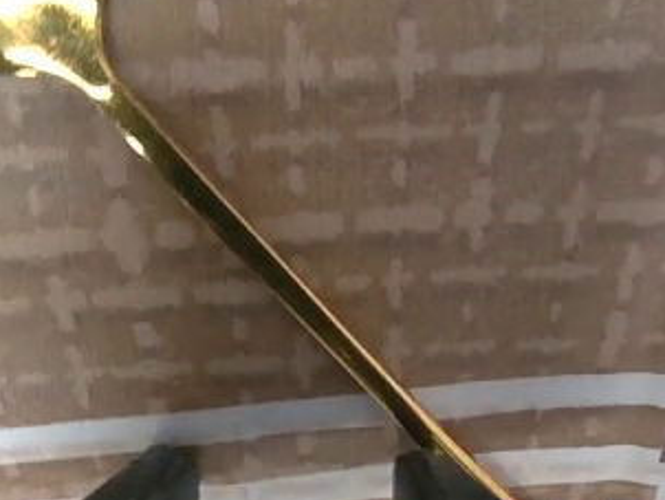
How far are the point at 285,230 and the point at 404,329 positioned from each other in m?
0.03

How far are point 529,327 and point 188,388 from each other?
56mm

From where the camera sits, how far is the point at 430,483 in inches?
4.54

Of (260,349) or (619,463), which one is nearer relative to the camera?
(260,349)

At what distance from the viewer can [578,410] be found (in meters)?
0.15

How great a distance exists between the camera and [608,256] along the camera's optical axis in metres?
0.14

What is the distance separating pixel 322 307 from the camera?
0.437ft

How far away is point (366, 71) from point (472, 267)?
3.5 centimetres

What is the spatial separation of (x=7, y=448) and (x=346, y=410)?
57 mm

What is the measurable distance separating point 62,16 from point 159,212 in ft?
0.09

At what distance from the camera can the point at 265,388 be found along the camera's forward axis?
14.0cm

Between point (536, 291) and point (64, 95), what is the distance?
75mm

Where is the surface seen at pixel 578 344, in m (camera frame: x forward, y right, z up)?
(0.143, 0.041, -0.016)

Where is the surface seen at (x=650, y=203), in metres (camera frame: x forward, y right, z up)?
(0.131, 0.047, 0.007)

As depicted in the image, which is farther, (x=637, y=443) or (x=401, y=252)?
(x=637, y=443)

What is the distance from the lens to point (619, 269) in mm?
136

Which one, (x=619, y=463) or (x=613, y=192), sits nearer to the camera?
(x=613, y=192)

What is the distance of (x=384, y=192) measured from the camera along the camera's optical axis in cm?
12.4

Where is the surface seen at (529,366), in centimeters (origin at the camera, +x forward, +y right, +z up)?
(14.4, 3.3, -2.0)

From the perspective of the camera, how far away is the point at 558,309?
0.14m

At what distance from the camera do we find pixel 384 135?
12.0cm
